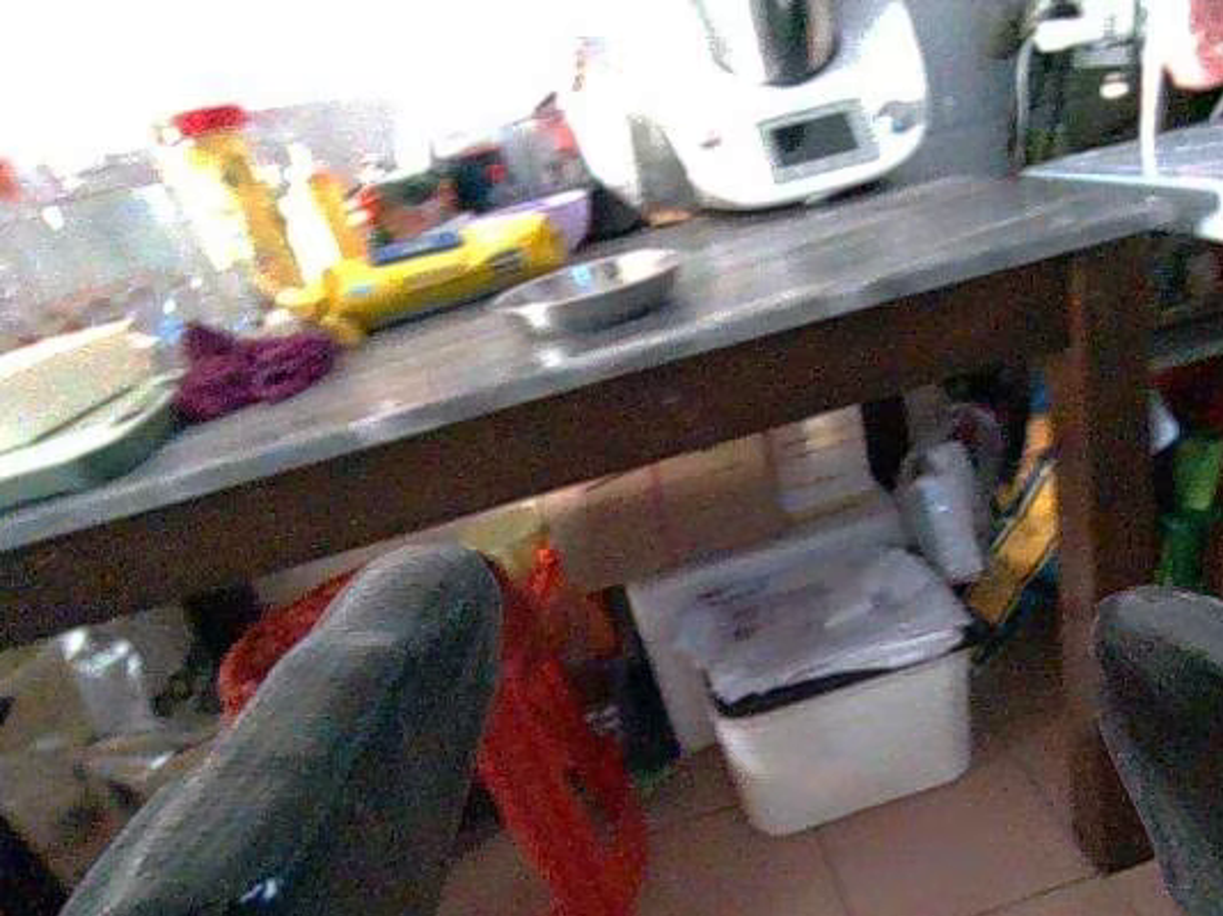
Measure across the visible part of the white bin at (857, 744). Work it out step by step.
Actual span ≈ 28.8 cm
Endpoints: (730, 770), (966, 723)
Span in pixels = √((966 - 730)² + (770 - 723)²) = 241 px
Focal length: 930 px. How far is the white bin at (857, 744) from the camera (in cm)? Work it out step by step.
Depth = focal length × actual span / span in pixels = 930 × 28.8 / 241 = 111.1 cm
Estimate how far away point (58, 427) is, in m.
0.70
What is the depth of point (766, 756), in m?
1.07
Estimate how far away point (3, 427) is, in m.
0.66
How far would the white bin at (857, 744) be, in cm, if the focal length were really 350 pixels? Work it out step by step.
Depth = focal length × actual span / span in pixels = 350 × 28.8 / 241 = 41.8 cm
